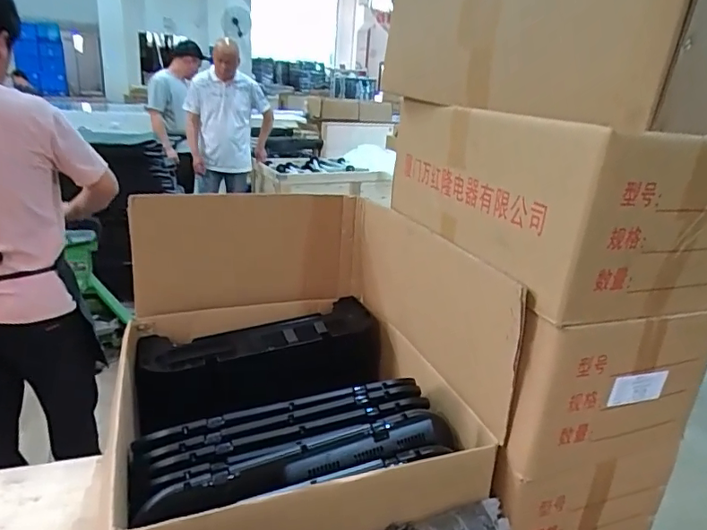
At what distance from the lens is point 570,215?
632mm

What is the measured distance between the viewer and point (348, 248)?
4.008ft

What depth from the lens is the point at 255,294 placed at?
1.194m

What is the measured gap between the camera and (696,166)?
624 mm

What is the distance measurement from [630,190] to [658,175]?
0.043 m

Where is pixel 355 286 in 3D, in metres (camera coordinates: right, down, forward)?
(0.005, 0.054, 1.257)

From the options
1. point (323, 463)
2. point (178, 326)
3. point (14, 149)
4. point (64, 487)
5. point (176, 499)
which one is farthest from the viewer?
point (14, 149)

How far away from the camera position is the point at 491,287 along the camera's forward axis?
1103 millimetres

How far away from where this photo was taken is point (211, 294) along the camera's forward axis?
117.5 cm

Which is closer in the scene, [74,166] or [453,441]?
[453,441]

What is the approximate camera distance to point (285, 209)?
1.162m

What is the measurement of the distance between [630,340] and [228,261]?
801 millimetres

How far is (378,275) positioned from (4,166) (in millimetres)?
965

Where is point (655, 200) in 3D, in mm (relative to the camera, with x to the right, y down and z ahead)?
(373, -80, 624)

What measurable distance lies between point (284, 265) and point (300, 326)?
0.518 feet

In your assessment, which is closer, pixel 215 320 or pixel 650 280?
pixel 650 280

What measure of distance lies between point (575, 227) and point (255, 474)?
54.1 centimetres

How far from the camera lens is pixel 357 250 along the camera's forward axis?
1.213m

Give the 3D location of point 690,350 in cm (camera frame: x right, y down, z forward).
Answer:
(51.8, 13.2, 77.7)

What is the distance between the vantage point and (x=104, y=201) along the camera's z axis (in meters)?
1.717

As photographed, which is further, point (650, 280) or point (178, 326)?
point (178, 326)

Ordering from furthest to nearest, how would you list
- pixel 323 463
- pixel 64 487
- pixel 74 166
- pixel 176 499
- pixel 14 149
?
pixel 74 166 > pixel 14 149 > pixel 64 487 > pixel 323 463 > pixel 176 499

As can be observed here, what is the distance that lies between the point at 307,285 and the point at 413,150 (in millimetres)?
442
